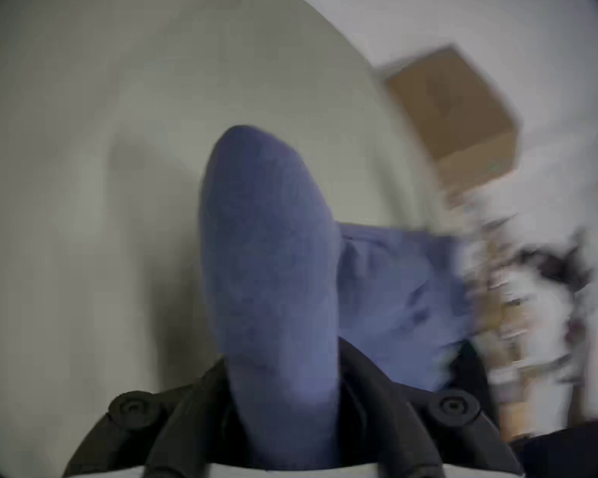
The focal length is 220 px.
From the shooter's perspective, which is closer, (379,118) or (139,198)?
(139,198)

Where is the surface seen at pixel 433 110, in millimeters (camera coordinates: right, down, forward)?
(646, -601, 789)

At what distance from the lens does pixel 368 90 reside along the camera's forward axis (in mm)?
440

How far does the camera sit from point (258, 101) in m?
0.141

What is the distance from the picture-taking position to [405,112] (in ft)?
2.950

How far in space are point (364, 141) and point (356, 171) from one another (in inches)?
3.42

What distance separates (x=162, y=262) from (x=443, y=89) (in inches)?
49.30

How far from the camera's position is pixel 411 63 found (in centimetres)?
82.4

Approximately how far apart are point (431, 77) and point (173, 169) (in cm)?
129.6

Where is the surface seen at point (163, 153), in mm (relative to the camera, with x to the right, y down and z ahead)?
(-65, -41, 87)

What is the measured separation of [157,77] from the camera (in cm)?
8.5

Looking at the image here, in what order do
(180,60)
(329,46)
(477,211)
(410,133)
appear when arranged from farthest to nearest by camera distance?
(477,211)
(410,133)
(329,46)
(180,60)

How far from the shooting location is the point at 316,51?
0.922 feet

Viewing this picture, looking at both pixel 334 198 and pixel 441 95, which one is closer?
pixel 334 198

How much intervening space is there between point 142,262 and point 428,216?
485 millimetres

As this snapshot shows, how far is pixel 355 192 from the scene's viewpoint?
0.663 ft

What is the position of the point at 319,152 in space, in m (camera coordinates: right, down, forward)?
(0.018, -0.075, 0.179)

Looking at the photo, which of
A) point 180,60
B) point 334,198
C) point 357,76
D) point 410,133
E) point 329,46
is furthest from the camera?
point 410,133

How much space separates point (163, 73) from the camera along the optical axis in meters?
0.088

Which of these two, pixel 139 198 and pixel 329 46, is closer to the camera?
pixel 139 198

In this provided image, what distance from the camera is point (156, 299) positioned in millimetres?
75

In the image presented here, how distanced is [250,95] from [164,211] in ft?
0.368

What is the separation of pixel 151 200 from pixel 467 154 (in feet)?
3.512
